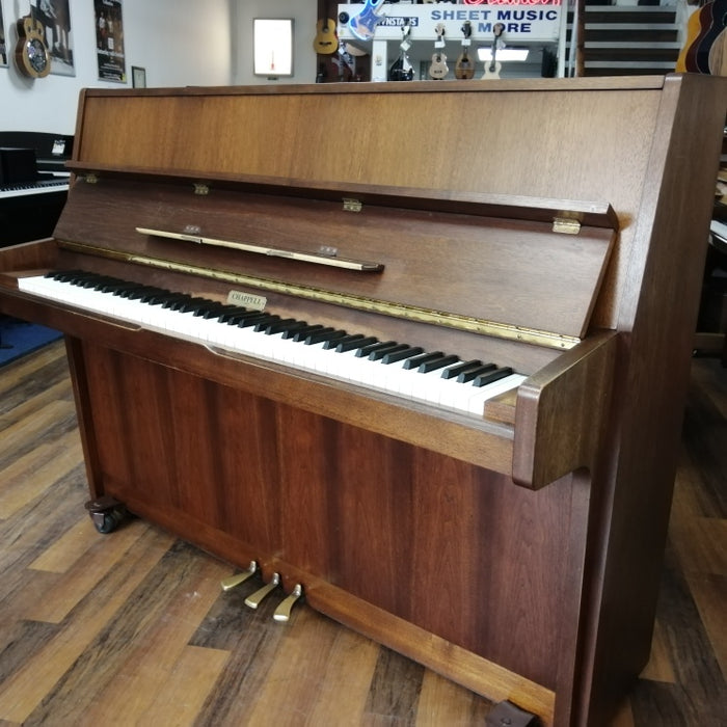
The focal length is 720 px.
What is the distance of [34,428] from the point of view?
114 inches

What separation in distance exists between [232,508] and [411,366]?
2.97ft

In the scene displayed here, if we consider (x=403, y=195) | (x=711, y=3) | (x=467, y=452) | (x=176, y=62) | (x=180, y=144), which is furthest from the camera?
(x=176, y=62)

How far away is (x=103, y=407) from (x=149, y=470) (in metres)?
0.23

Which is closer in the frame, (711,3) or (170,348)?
(170,348)

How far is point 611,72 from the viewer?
22.1 feet

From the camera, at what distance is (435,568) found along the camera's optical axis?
1488mm

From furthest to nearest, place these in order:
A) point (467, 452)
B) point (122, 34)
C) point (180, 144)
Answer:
point (122, 34) → point (180, 144) → point (467, 452)

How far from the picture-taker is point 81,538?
6.92 ft

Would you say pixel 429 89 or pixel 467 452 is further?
pixel 429 89

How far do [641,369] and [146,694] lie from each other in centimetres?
119

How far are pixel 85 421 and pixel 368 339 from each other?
1.18 metres

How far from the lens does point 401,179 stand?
1.39 m

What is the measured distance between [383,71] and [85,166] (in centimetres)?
480

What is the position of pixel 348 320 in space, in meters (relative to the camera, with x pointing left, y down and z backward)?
(0.03, -0.08, -1.40)

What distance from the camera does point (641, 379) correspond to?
3.83 feet

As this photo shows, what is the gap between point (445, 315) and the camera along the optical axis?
1274 millimetres

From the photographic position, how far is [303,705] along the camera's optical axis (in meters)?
1.49

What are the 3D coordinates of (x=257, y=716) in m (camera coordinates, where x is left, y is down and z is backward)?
(0.22, 0.72, -1.46)

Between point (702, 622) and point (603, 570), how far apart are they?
29.1 inches

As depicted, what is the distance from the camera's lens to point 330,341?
51.6 inches

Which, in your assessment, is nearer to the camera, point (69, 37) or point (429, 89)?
point (429, 89)

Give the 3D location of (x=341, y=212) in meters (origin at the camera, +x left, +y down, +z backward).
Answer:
(0.05, -0.31, -1.47)
